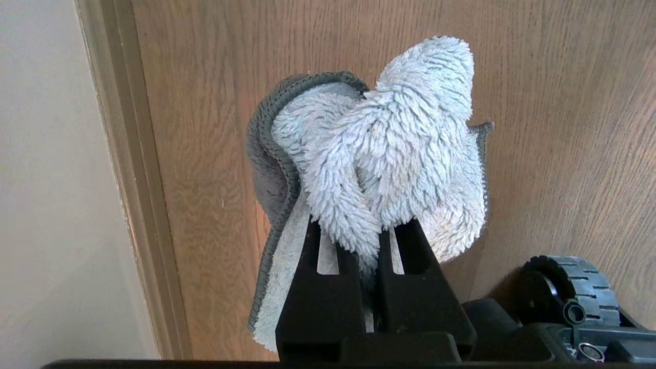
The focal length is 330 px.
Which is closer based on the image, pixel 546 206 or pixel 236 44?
pixel 236 44

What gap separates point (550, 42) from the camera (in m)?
0.40

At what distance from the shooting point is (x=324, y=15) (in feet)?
1.28

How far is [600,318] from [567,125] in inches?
9.65

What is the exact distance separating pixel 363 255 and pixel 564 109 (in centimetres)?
46.6

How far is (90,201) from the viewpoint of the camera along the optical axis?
36.4 cm

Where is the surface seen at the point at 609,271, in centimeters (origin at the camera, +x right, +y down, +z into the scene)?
(45.5, 13.3, 53.5)

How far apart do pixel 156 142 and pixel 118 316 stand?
235 millimetres

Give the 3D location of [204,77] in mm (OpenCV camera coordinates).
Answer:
(-153, -139, 418)

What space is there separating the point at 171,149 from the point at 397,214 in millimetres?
428

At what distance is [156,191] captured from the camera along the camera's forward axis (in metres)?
0.46

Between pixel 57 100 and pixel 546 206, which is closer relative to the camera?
pixel 57 100

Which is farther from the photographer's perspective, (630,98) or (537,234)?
(537,234)

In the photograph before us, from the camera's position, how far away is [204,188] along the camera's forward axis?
481 millimetres

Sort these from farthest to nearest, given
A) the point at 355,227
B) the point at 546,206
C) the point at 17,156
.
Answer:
the point at 546,206
the point at 17,156
the point at 355,227

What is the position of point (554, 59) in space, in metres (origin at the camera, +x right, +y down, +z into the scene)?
(0.278, -0.158, 0.407)

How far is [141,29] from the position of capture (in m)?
0.39

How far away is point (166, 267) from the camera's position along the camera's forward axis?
0.51 metres

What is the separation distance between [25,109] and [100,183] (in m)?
0.11

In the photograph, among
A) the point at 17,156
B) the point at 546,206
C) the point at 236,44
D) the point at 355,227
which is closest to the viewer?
the point at 355,227

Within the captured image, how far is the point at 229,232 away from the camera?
1.683 feet

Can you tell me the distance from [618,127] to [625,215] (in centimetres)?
14.4

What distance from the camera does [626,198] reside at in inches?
18.95
